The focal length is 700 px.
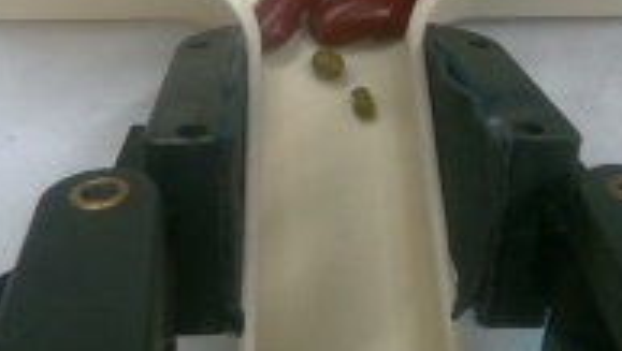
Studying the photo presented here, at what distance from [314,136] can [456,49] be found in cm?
2.7

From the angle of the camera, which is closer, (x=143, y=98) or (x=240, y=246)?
(x=240, y=246)

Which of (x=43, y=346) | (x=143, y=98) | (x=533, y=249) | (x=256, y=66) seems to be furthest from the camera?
(x=143, y=98)

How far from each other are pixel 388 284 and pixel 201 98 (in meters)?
0.040

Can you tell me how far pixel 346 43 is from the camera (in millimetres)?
108

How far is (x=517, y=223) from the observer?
7.2 centimetres

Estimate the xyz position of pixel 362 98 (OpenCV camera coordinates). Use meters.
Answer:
(0.008, -0.012, 0.105)

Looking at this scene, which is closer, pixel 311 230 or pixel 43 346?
pixel 43 346

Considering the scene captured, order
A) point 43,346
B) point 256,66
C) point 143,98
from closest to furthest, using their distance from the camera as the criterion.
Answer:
point 43,346 < point 256,66 < point 143,98

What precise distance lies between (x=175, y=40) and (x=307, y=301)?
5.0 cm

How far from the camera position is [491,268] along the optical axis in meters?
0.075

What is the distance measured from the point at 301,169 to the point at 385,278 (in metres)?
0.020

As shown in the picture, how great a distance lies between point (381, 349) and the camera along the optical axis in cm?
9.7

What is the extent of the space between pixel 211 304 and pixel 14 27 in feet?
0.251

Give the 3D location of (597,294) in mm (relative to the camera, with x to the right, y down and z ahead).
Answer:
(25, 10, 61)

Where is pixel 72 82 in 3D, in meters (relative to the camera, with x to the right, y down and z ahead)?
(-0.042, -0.016, 0.120)

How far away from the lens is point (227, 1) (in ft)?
0.305

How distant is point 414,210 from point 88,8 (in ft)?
0.189

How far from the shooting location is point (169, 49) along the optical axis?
121 mm

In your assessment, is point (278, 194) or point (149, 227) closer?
point (149, 227)

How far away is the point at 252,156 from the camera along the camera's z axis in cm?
9.5

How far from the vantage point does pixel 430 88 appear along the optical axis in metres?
0.090

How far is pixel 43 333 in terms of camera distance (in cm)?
4.9
